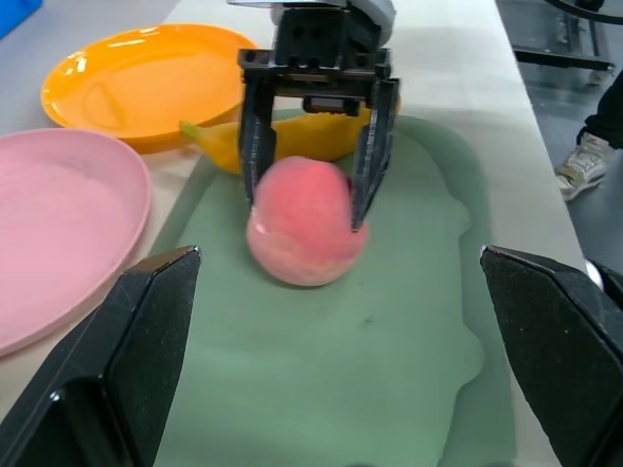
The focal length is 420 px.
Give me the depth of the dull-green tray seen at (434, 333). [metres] 0.215 metres
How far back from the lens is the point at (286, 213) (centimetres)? 20.8 centimetres
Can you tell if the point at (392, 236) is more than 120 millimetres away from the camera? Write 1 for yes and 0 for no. 1
